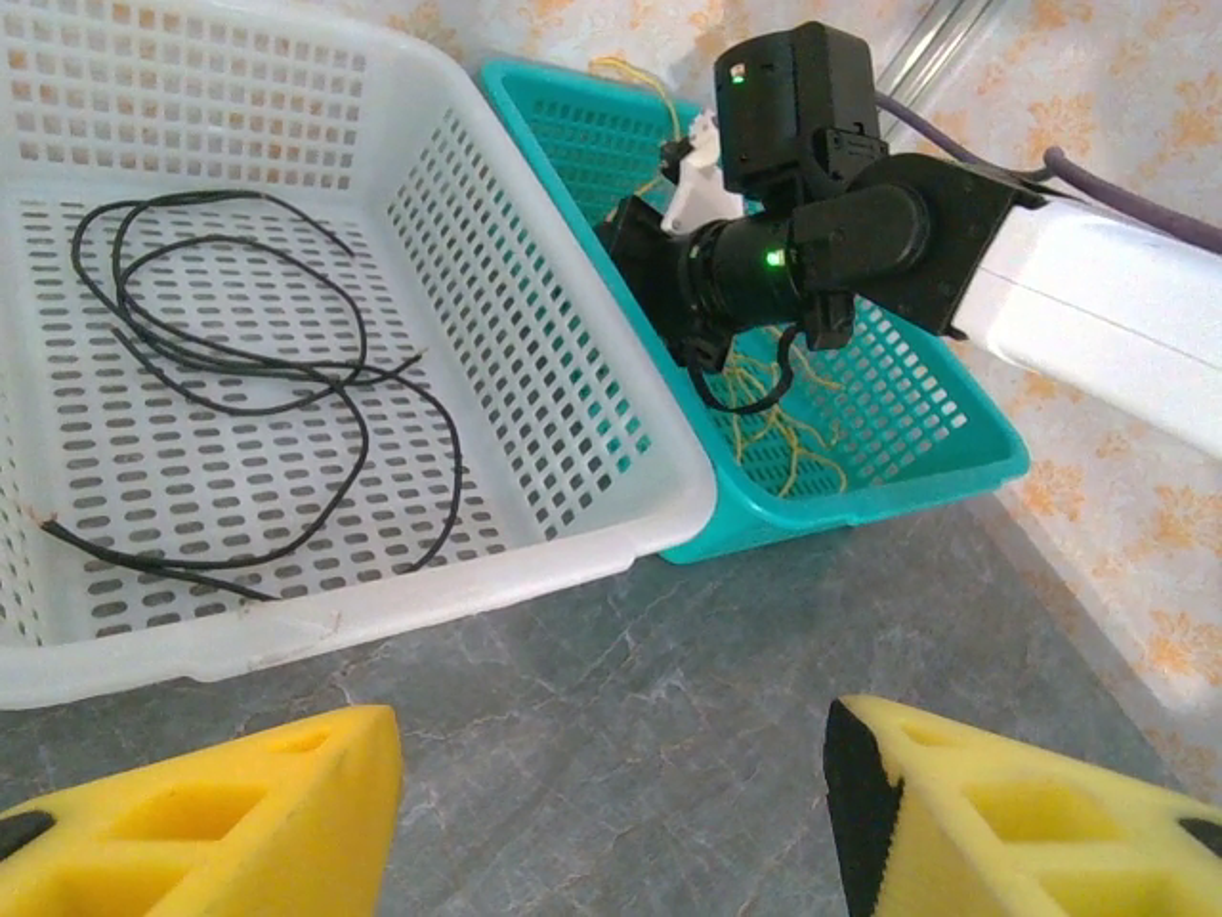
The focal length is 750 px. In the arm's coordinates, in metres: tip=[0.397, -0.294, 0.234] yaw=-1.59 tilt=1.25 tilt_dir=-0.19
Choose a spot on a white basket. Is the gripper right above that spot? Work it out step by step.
White basket: pixel (134, 100)
Spot straight below the gripper: below the image
Gap right in the image: about -0.191 m
Gap up in the image: about 0.349 m
Image right, in the arm's axes = (cos(yaw), sin(yaw)) = (cos(-1.59), sin(-1.59)) = (-0.019, -1.000)
Image up, in the arm's axes = (-sin(yaw), cos(yaw)) = (1.000, -0.019)
Move = gap right * image right + gap up * image up = -0.191 * (-0.019, -1.000) + 0.349 * (1.000, -0.019) = (0.353, 0.184) m
New position = tip + move = (0.397, -0.294) + (0.353, 0.184) = (0.750, -0.110) m
Length of the move = sqrt(0.353^2 + 0.184^2) = 0.398 m
Lined up (within 0.02 m)? 0.398 >= 0.02, so no
